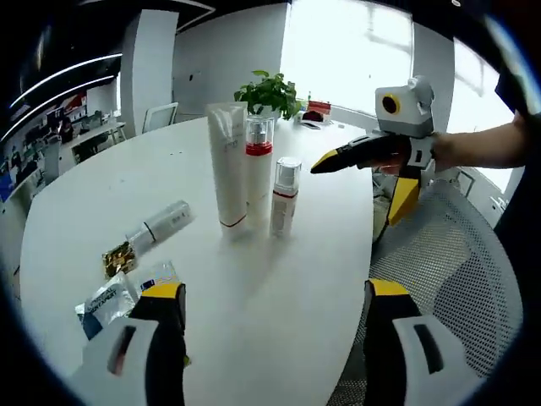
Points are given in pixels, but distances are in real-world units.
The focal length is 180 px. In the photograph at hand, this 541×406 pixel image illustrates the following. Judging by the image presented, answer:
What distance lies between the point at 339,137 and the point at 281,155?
1.927 feet

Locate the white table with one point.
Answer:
(101,194)

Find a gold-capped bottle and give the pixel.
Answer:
(159,227)

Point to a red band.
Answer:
(259,148)

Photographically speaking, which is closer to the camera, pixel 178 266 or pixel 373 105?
pixel 178 266

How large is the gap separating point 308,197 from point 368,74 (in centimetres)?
237.5

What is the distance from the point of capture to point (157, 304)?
6.8 cm

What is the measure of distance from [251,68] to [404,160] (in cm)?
283.4

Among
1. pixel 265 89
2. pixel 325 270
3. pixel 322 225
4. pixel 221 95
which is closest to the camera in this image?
pixel 325 270

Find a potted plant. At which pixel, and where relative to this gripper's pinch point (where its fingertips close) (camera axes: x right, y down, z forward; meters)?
(270, 90), offset (-0.019, -0.657, 0.712)

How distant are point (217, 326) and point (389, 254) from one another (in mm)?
267

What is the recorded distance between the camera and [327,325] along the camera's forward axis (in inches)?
6.47

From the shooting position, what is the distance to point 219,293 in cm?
18.8

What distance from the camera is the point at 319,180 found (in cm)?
45.0

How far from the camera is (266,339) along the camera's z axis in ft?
0.487

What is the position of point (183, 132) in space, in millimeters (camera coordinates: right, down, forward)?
(-470, -360, 779)

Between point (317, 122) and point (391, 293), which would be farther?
point (317, 122)

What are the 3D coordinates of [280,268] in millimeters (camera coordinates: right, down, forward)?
(7, 88, 229)

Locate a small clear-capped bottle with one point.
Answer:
[285,197]

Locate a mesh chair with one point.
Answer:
(457, 253)

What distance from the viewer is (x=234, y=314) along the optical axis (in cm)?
17.0

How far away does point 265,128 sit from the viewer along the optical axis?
22.2cm

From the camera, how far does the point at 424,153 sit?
14.3 cm
